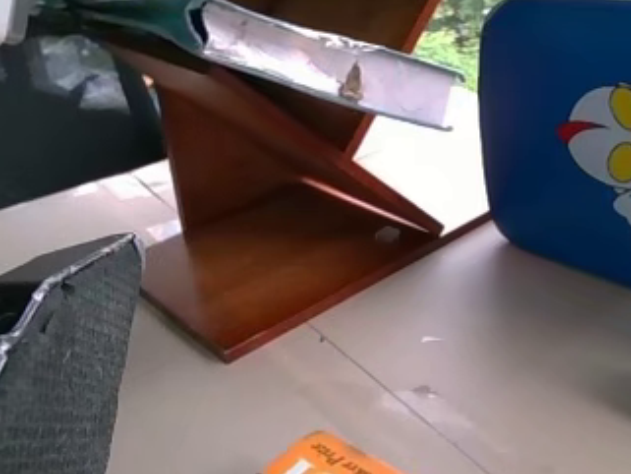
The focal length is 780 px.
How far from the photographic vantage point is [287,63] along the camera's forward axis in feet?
1.25

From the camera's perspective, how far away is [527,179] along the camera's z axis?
0.50 metres

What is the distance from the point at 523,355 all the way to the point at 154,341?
221 millimetres

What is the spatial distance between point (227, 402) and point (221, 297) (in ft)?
0.31

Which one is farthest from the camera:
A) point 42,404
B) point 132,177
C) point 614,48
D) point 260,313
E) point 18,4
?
point 132,177

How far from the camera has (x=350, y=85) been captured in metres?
0.40

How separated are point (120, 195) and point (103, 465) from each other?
0.63m

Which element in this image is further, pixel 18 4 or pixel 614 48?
pixel 614 48

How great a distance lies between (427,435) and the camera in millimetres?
389

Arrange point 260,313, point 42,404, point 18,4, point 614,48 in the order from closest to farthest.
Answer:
1. point 42,404
2. point 18,4
3. point 614,48
4. point 260,313

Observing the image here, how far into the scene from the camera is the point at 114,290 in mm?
94

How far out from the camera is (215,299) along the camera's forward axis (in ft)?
1.68

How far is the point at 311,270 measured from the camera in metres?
0.53

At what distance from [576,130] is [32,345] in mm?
429

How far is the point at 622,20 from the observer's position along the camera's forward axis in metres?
0.41

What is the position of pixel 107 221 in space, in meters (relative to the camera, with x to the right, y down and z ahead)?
(-0.173, -0.014, 0.654)

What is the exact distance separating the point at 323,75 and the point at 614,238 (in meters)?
0.21

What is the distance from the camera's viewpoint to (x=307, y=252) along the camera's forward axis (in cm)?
55.2

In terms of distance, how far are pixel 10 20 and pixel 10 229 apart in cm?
34.8

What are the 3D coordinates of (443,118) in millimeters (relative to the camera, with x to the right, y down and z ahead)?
(72, -67, 431)

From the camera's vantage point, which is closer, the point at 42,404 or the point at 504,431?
the point at 42,404

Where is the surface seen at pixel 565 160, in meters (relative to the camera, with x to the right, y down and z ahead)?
(0.154, -0.047, 0.470)
